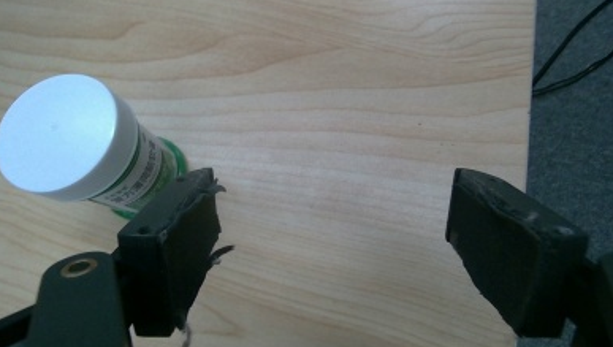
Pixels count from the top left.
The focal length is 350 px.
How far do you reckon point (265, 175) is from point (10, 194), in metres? Somewhere around 0.12 metres.
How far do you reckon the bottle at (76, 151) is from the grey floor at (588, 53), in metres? Somewhere around 1.04 metres.
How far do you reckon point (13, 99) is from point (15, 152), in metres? Somewhere around 0.10 metres.
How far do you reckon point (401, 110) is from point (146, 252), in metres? Somewhere around 0.12 metres.
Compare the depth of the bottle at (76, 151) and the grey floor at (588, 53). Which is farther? The grey floor is further away.
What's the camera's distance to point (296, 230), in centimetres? It's about 14 centimetres away.
